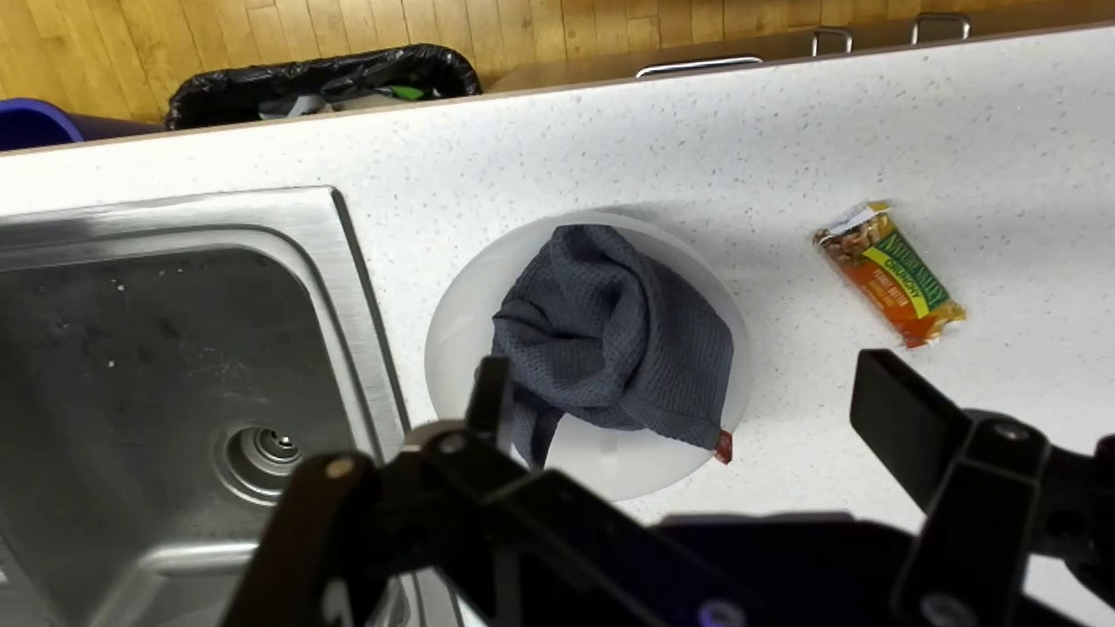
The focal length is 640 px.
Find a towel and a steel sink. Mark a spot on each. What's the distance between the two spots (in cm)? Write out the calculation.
Towel: at (627, 340), depth ≈ 37.0 cm
Steel sink: at (175, 348), depth ≈ 59.6 cm
Gap in the image plane ≈ 39.8 cm
Depth gap = 59.6 − 37.0 = 22.6 cm
Straight-line distance = √(gap in the image plane² + depth gap²) = √(39.8² + 22.6²) = 45.8 cm
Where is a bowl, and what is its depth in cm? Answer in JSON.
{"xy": [601, 462], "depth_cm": 47.7}
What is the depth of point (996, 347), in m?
0.458
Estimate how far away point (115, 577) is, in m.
0.706
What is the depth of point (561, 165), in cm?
42.1
